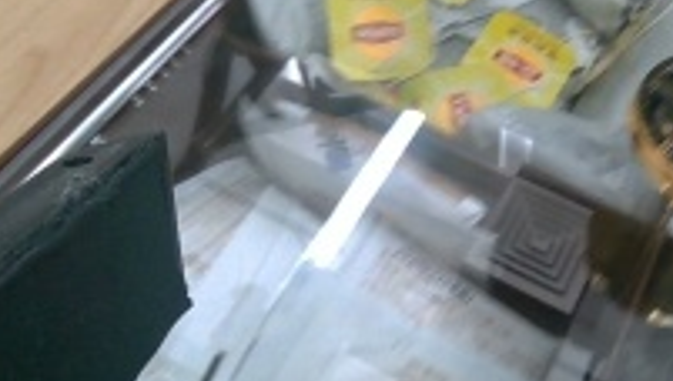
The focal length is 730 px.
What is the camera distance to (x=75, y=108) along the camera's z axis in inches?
6.61

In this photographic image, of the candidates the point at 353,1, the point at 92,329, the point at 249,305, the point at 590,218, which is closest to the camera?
the point at 92,329

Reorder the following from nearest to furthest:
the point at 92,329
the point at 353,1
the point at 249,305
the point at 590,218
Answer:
1. the point at 92,329
2. the point at 590,218
3. the point at 249,305
4. the point at 353,1

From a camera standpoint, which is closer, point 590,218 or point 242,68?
point 590,218

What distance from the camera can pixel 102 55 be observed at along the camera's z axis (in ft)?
0.854

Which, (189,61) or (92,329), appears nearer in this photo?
(92,329)

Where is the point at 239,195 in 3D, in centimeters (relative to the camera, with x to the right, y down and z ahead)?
(-2.4, 0.1, 19.8)

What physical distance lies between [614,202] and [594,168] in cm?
1.1

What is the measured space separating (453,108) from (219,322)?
7.7 cm

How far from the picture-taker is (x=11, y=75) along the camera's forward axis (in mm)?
258

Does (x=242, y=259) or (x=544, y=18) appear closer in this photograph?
(x=242, y=259)

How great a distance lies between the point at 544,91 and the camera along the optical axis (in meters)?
0.190

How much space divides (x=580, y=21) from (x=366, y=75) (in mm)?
68

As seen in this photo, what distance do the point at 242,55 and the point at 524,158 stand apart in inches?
2.92

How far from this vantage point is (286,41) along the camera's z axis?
18.1cm

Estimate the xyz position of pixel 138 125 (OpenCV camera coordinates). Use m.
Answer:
(-0.046, -0.016, 0.184)

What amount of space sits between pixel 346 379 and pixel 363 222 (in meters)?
0.036

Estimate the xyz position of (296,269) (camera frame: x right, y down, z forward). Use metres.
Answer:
(-0.009, 0.018, 0.176)

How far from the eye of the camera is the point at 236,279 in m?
0.181

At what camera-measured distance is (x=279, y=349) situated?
15.3cm

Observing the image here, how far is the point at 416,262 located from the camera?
16.7cm

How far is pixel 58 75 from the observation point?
25.7 centimetres

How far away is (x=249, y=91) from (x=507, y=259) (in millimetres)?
73
